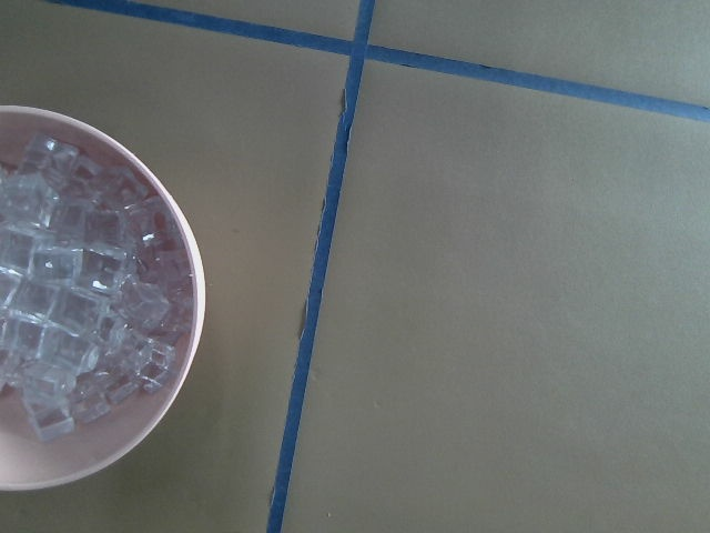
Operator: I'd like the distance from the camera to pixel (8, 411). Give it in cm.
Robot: 31.8 centimeters
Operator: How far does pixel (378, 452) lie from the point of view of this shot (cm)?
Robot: 36.9 centimeters
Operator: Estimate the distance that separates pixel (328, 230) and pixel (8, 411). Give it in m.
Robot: 0.233 meters
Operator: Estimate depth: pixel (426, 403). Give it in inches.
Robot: 14.5 inches
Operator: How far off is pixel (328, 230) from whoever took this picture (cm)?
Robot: 36.3 centimeters
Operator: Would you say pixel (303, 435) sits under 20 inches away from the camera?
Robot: Yes
